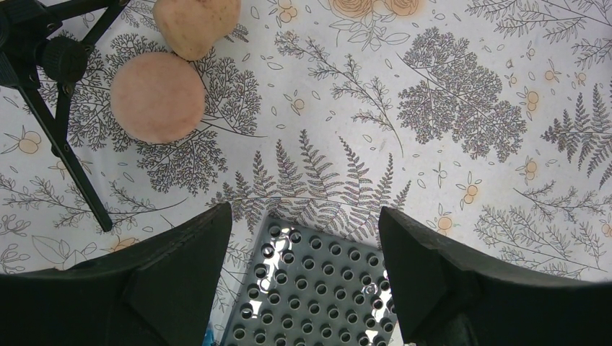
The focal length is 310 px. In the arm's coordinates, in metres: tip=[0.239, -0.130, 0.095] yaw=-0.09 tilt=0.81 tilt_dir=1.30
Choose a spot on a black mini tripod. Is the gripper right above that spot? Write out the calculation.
Black mini tripod: pixel (30, 19)
Going straight down, the gripper lands at: (282, 192)
Error right in the picture: about -0.122 m
Error up in the picture: about 0.089 m
Picture right, in the arm's axes = (cos(yaw), sin(yaw)) = (cos(-0.09), sin(-0.09)) = (0.996, -0.090)
Picture up, in the arm's axes = (-sin(yaw), cos(yaw)) = (0.090, 0.996)
Move = error right * picture right + error up * picture up = -0.122 * (0.996, -0.090) + 0.089 * (0.090, 0.996) = (-0.114, 0.100) m
New position = tip + move = (0.239, -0.130) + (-0.114, 0.100) = (0.125, -0.030) m
Length of the move = sqrt((-0.114)^2 + 0.100^2) = 0.152 m
Lined up (within 0.02 m)? 0.152 >= 0.02, so no
